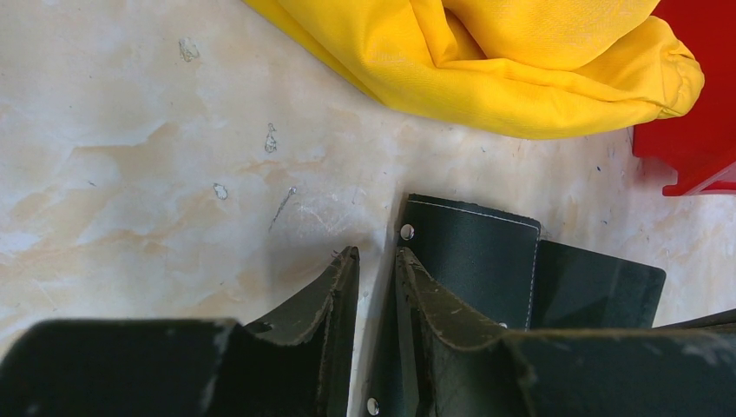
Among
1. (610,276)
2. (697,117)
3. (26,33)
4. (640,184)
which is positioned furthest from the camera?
(640,184)

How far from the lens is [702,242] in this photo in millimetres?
295

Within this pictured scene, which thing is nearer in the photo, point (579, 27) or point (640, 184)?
point (579, 27)

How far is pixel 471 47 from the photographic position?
0.149m

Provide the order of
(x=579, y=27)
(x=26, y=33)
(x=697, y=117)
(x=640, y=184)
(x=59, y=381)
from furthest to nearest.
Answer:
1. (x=640, y=184)
2. (x=697, y=117)
3. (x=579, y=27)
4. (x=26, y=33)
5. (x=59, y=381)

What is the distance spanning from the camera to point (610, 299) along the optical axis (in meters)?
0.173

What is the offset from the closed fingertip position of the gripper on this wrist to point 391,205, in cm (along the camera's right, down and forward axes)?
(0.7, -2.1, 1.1)

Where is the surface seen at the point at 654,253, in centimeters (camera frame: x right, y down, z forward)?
(19.9, 3.2, 26.3)

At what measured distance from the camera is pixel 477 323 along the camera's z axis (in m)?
0.077

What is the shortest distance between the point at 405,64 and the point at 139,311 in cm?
11.6

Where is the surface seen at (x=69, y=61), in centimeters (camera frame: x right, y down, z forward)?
(-8.8, -4.3, 10.7)

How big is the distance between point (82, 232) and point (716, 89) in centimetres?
29.4

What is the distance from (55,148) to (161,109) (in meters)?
0.030

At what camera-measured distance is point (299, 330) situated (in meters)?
0.071

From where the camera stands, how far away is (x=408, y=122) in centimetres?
16.1

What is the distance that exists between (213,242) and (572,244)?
19.4 cm

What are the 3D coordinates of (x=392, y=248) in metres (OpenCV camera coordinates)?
(0.008, 0.017, 0.162)

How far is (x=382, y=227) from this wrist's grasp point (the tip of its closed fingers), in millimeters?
16

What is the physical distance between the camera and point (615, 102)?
0.150 m

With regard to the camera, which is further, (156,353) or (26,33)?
(26,33)

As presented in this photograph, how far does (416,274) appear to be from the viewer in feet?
0.364

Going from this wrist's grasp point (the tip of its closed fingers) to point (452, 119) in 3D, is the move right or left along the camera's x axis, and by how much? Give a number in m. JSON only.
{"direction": "right", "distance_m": 0.030}

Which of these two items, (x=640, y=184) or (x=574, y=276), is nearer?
(x=574, y=276)

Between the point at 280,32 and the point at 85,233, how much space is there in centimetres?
9.2

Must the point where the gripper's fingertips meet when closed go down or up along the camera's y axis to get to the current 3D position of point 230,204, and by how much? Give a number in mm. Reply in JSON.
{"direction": "up", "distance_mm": 21}

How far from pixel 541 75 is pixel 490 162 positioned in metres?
0.051

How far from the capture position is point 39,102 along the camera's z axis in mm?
105
